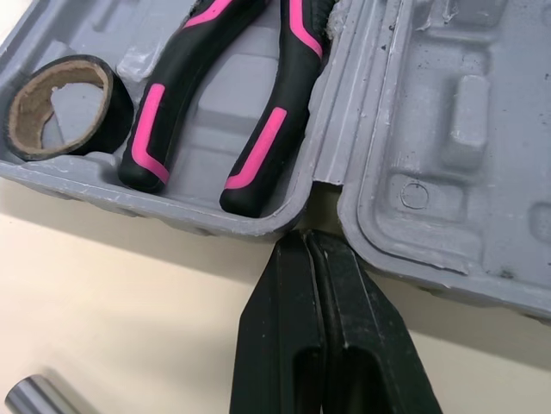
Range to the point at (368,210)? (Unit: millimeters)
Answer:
The point at (368,210) sits about 81 millimeters away.
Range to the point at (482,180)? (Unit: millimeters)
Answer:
The point at (482,180) sits about 93 millimeters away.
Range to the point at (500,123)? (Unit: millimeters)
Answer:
The point at (500,123) sits about 98 millimeters away.
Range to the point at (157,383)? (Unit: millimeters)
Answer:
The point at (157,383) sits about 92 millimeters away.
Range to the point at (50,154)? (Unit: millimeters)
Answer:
The point at (50,154) sits about 107 millimeters away.
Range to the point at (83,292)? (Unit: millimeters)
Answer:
The point at (83,292) sits about 103 millimeters away.
